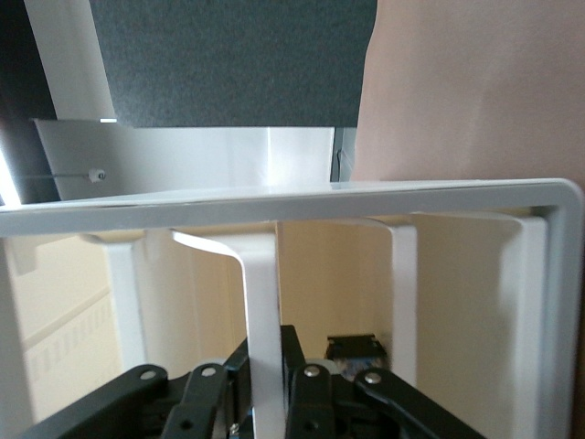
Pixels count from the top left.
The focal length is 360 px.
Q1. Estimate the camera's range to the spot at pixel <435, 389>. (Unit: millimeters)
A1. Around 249mm.

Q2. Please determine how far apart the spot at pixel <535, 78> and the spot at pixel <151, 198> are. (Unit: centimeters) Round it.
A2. About 23cm, straight-line.

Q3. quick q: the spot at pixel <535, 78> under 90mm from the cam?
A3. no

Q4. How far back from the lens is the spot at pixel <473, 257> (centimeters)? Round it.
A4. I'd estimate 22cm.

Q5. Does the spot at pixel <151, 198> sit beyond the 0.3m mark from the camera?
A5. no

